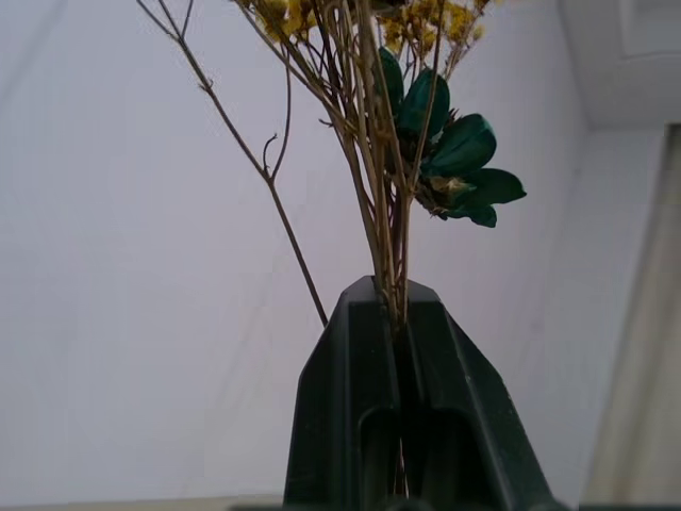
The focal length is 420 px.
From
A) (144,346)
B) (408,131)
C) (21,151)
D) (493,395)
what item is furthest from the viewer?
(144,346)

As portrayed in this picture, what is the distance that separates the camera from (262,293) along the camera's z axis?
2.135 feet

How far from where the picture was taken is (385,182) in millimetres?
90

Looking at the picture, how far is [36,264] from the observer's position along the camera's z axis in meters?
0.430

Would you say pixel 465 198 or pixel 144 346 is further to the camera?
pixel 144 346

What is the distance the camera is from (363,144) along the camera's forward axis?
0.296 ft

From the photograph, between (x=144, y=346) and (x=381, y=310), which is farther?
(x=144, y=346)

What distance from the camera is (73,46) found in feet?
1.394

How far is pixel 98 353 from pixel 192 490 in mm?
265

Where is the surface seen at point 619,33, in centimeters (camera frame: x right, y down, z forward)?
(76.1, -60.9, 113.3)

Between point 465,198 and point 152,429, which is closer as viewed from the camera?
point 465,198

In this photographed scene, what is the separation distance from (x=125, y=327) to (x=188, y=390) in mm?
136

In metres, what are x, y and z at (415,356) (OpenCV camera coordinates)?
(0.012, 0.016, 0.068)

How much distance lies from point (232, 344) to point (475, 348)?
0.597 m

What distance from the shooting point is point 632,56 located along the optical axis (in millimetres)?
1174

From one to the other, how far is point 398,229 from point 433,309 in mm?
21

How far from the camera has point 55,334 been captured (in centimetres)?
44.9

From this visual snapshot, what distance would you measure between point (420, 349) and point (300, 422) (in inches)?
0.86

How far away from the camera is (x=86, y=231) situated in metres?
0.460

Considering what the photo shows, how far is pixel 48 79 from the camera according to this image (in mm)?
414

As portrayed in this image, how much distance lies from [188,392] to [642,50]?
140.8 centimetres

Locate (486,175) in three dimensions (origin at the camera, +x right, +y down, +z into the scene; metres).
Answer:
(0.037, -0.021, 0.107)

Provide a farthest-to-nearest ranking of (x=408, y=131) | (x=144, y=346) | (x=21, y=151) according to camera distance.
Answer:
(x=144, y=346) → (x=21, y=151) → (x=408, y=131)
